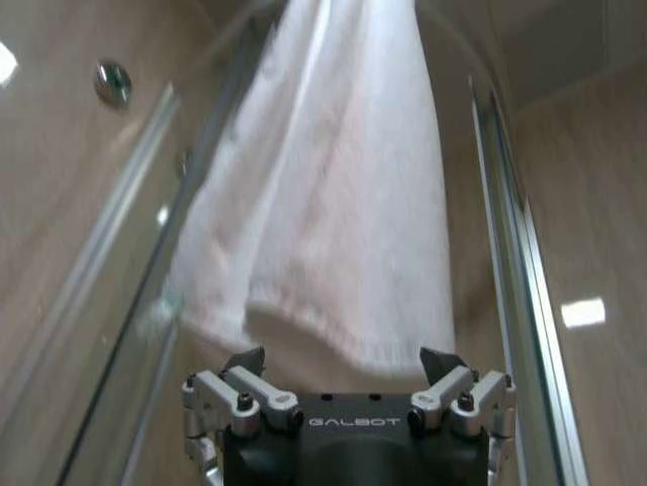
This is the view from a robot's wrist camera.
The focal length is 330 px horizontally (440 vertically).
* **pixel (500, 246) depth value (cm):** 61.7
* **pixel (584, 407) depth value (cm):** 78.0
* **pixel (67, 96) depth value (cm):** 83.2
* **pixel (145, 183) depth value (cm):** 91.9
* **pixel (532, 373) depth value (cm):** 50.5
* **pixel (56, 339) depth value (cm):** 69.0
